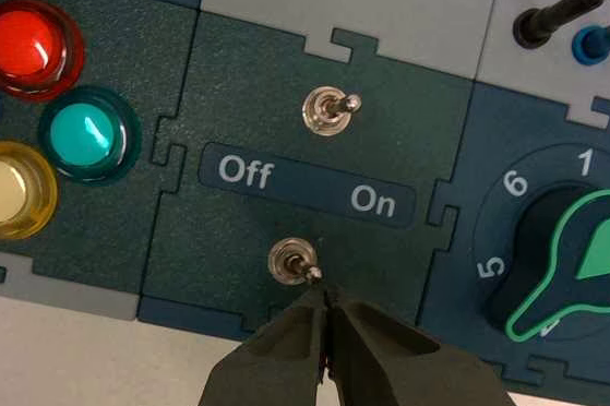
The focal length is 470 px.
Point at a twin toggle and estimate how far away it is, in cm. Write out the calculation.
Location: (326, 109)
Edges: (321, 136), (337, 88)
Span in the image = √((337 − 321)² + (136 − 88)²) = 51 px
True span ≈ 1.7 cm
Distance from the camera = focal length × true span ÷ span in the image = 470 × 1.7 ÷ 51 = 15.7 cm
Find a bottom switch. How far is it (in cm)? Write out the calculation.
Location: (292, 262)
Edges: (269, 266), (317, 256)
Span in the image = √((317 − 269)² + (266 − 256)²) = 49 px
True span ≈ 1.7 cm
Distance from the camera = focal length × true span ÷ span in the image = 470 × 1.7 ÷ 49 = 16.3 cm
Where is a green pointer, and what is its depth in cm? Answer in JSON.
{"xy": [591, 265], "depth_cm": 15.2}
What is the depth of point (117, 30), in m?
0.154
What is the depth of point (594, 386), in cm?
17.9
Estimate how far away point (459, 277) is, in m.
0.171
